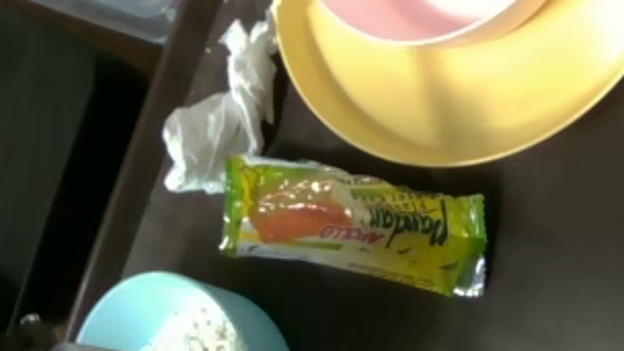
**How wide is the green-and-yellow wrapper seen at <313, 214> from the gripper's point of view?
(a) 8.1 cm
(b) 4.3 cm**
(b)

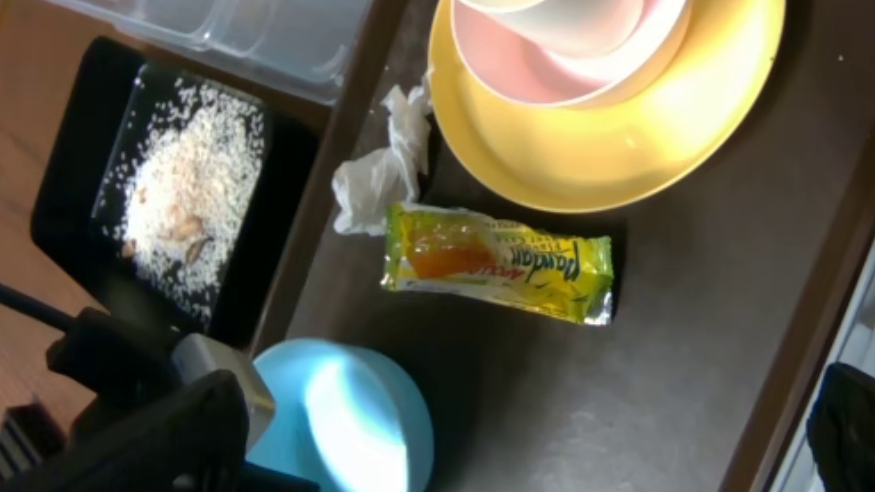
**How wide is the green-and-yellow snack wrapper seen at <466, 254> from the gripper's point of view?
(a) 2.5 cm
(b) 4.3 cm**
(b)

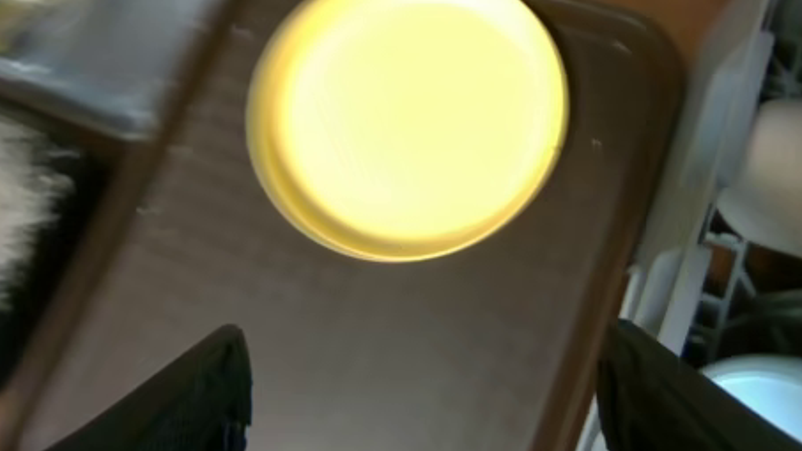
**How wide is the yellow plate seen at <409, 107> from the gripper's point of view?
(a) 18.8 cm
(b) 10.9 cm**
(a)

